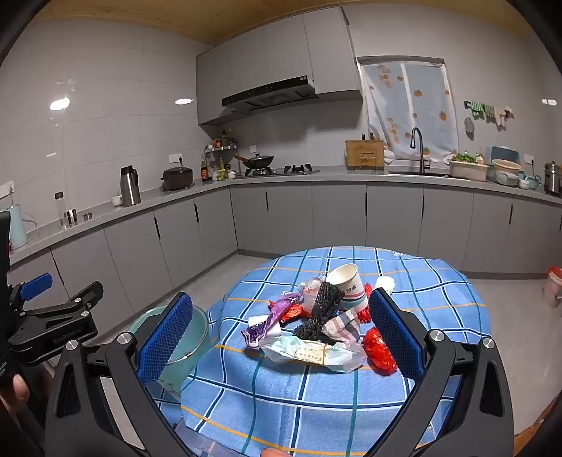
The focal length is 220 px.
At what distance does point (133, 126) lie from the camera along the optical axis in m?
1.534

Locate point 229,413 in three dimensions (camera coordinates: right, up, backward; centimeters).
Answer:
(-7.9, -30.1, -25.5)

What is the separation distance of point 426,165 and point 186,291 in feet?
7.750

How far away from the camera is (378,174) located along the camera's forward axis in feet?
4.790

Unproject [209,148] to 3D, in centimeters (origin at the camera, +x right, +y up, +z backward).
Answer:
(-80.5, 96.1, -233.2)

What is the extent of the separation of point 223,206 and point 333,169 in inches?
43.64

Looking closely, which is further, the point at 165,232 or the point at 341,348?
the point at 165,232

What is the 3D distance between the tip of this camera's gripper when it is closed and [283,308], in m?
0.300

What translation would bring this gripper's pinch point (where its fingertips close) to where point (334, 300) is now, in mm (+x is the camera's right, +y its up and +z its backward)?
(100, -87, -233)

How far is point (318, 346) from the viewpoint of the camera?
0.302 meters

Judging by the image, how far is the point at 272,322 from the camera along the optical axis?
1.208 ft

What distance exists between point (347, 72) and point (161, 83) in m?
1.855

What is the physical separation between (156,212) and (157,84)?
1.487m

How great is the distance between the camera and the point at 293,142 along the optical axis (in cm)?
217.3

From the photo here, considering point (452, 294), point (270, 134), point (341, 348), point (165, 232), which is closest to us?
point (341, 348)

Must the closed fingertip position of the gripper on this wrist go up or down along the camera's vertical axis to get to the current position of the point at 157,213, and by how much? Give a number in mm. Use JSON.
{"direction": "up", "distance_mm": 160}

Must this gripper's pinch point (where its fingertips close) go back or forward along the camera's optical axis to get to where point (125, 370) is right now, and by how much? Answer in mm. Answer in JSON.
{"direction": "back", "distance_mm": 81}

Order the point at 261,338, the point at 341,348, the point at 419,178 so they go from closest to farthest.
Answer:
1. the point at 341,348
2. the point at 261,338
3. the point at 419,178

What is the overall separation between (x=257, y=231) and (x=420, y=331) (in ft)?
6.569

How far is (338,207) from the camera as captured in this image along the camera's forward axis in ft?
5.292

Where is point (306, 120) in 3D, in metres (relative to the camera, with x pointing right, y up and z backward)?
(0.300, 1.141, -2.034)

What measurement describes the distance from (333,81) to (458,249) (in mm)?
1690

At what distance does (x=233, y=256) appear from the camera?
222.9 centimetres

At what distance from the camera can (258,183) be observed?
1879 mm

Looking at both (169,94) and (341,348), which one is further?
(169,94)

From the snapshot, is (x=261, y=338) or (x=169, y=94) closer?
(x=261, y=338)

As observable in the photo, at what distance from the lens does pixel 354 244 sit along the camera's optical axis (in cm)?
165.4
